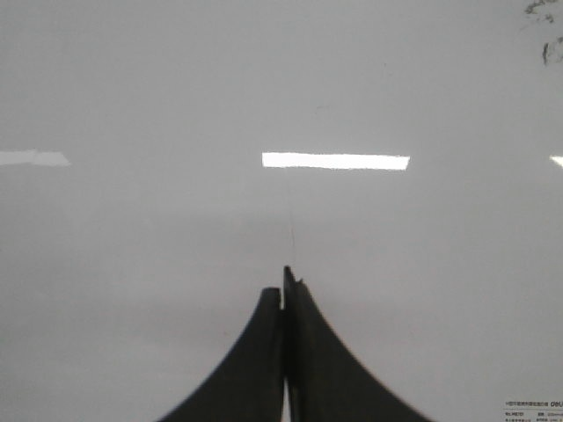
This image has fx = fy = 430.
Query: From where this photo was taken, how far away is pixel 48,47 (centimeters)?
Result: ~32.3 cm
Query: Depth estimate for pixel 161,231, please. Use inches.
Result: ~12.7 in
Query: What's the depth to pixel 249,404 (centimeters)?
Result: ~6.5 cm
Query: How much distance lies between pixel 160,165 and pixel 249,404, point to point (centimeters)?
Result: ~27.5 cm
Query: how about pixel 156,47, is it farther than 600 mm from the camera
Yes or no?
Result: No
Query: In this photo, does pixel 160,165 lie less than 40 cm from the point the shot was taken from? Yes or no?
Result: Yes
